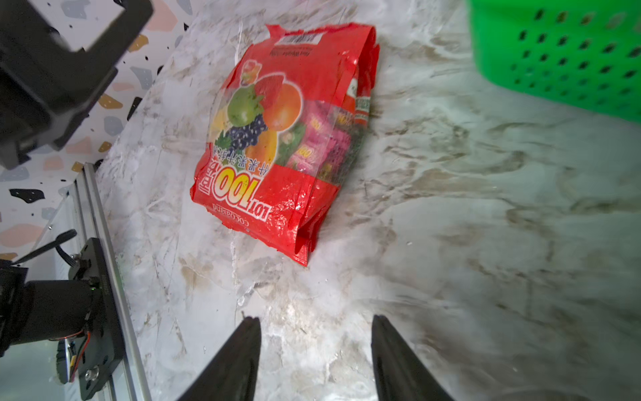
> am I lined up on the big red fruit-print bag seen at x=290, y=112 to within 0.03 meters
no
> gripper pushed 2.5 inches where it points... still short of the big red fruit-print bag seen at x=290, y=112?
yes
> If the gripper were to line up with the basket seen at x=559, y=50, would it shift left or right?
Confirmed: right.
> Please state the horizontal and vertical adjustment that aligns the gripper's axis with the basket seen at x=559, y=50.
Move the gripper 0.113 meters right and 0.099 meters up.
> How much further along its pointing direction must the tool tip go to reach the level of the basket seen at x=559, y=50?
That'd be 0.061 meters.
